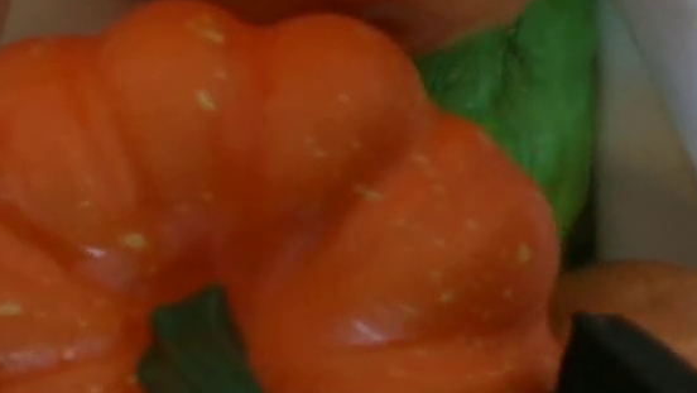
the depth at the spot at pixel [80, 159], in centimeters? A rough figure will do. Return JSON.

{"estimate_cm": 10}

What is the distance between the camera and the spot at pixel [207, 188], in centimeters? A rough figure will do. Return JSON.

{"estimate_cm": 11}

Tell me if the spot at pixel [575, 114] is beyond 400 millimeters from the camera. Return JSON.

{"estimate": false}

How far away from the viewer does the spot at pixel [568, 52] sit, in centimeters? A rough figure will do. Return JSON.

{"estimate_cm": 18}

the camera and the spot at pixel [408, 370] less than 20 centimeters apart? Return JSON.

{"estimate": true}

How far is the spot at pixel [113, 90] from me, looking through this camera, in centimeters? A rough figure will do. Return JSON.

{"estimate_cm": 11}

